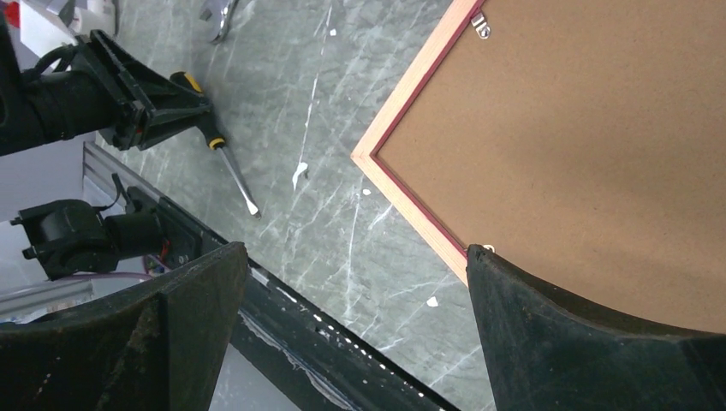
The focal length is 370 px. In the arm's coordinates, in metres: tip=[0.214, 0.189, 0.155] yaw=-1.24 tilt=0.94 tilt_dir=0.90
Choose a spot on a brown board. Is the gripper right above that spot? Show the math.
Brown board: at (553, 147)
Going straight down, the gripper lands at: (478, 212)
Error right in the picture ≈ 0.045 m
Error up in the picture ≈ 0.044 m
Picture right, in the arm's axes = (cos(yaw), sin(yaw)) = (cos(-1.24), sin(-1.24)) = (0.325, -0.946)
Picture up, in the arm's axes = (-sin(yaw), cos(yaw)) = (0.946, 0.325)
Move = error right × picture right + error up × picture up = 0.045 × (0.325, -0.946) + 0.044 × (0.946, 0.325) = (0.056, -0.028) m
New position = tip + move = (0.214, 0.189) + (0.056, -0.028) = (0.270, 0.161) m
Distance to move = √(0.056² + (-0.028)²) = 0.063 m
Lined up (within 0.02 m)? 0.063 ≥ 0.02, so no
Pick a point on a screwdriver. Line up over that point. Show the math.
Screwdriver: at (215, 139)
Going straight down, the gripper lands at: (478, 212)
Error right in the picture ≈ -0.311 m
Error up in the picture ≈ 0.060 m
Picture right, in the arm's axes = (cos(yaw), sin(yaw)) = (cos(-1.24), sin(-1.24)) = (0.325, -0.946)
Picture up, in the arm's axes = (-sin(yaw), cos(yaw)) = (0.946, 0.325)
Move = error right × picture right + error up × picture up = -0.311 × (0.325, -0.946) + 0.060 × (0.946, 0.325) = (-0.044, 0.314) m
New position = tip + move = (0.214, 0.189) + (-0.044, 0.314) = (0.170, 0.503) m
Distance to move = √((-0.044)² + 0.314²) = 0.317 m
Lined up before moving (within 0.02 m)? 0.317 ≥ 0.02, so no
